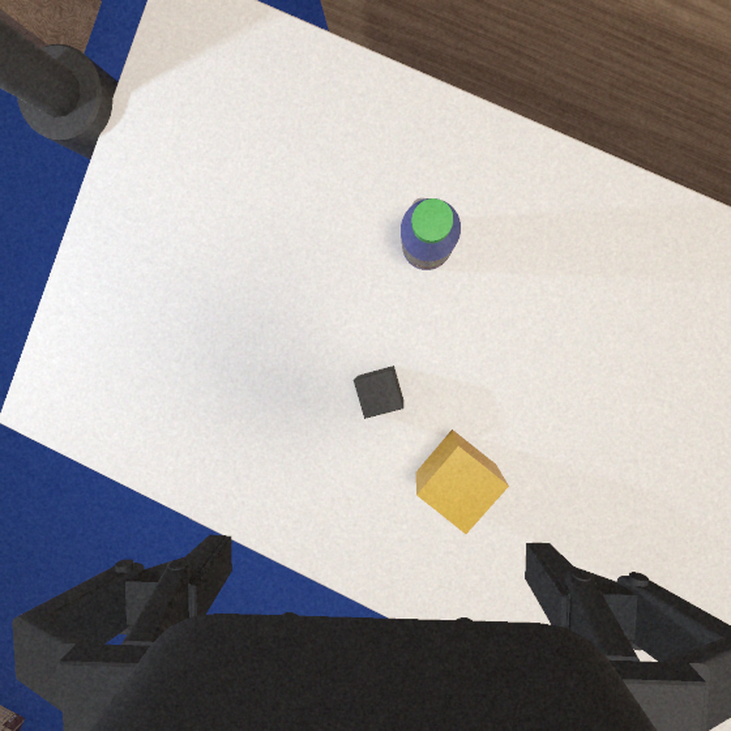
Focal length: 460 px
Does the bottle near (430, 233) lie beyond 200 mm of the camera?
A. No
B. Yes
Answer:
B. Yes
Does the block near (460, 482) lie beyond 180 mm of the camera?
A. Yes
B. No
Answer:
A. Yes
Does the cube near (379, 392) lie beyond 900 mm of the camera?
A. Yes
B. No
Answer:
B. No
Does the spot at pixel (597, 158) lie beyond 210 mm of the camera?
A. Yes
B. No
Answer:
A. Yes
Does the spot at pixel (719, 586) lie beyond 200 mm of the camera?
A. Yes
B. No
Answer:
A. Yes
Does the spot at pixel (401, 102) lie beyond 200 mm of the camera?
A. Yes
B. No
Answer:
A. Yes
